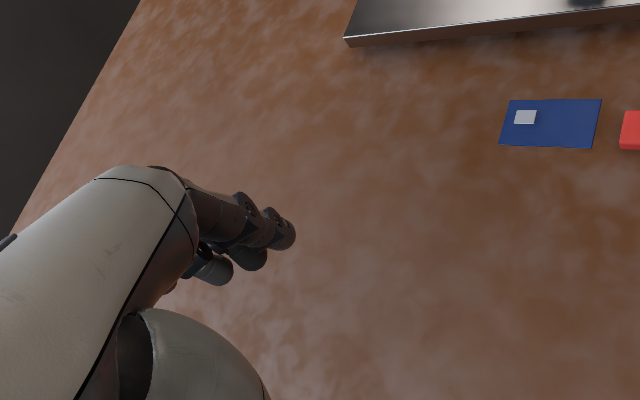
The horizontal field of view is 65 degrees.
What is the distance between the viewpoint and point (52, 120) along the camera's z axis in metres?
2.136

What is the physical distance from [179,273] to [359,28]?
0.589 meters

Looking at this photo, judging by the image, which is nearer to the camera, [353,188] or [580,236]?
[580,236]

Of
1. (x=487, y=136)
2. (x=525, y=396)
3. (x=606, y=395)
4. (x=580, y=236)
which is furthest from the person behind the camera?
(x=487, y=136)

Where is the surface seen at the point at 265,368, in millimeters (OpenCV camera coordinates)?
(-59, 181, 544)

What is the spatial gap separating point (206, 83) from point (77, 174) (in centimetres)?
32.1

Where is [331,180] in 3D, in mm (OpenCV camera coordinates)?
(14, -24, 613)

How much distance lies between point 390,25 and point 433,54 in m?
0.065

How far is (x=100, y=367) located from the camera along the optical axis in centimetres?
8.1

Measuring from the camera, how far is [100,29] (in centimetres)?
225.7

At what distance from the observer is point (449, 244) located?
0.495 metres

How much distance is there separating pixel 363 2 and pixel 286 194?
0.277 m

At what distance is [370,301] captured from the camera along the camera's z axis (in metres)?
0.513

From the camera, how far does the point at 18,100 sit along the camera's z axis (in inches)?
79.74

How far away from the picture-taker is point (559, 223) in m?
0.449

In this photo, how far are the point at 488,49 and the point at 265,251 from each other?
17.85 inches

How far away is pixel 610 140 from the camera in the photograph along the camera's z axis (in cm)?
45.7

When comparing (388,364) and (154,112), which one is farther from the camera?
(154,112)

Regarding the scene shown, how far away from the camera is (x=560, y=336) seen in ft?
1.342

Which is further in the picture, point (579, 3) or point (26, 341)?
point (579, 3)

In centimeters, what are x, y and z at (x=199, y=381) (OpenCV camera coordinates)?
(-2.3, 3.4, 9.4)

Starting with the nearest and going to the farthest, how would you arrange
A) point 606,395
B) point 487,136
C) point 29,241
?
point 29,241 < point 606,395 < point 487,136
